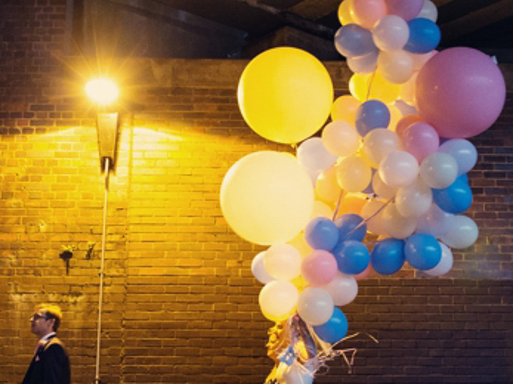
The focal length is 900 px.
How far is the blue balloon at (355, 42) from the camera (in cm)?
619.1
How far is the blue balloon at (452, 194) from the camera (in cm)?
604.7
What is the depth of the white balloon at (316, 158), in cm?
613.7
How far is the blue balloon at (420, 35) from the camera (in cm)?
615.2
